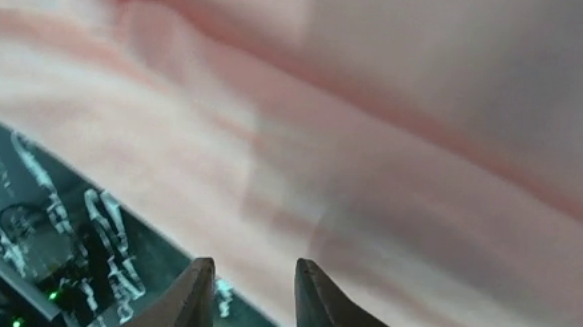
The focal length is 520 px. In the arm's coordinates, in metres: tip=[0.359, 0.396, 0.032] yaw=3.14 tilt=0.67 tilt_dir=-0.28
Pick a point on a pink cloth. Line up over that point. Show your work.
Pink cloth: pixel (401, 80)
Spot straight below the gripper: (283, 238)
Error right in the picture ≈ 0.026 m
Error up in the picture ≈ 0.058 m
Picture right, in the arm's axes = (cos(yaw), sin(yaw)) = (cos(3.14), sin(3.14)) = (-1.000, 0.002)
Picture up, in the arm's axes = (-sin(yaw), cos(yaw)) = (-0.002, -1.000)
Move = error right × picture right + error up × picture up = 0.026 × (-1.000, 0.002) + 0.058 × (-0.002, -1.000) = (-0.026, -0.058) m
Goal = tip + move = (0.359, 0.396) + (-0.026, -0.058) = (0.333, 0.338) m
Length of the move = √((-0.026)² + (-0.058)²) = 0.064 m
Lined up before moving (within 0.02 m)? 0.064 ≥ 0.02, so no
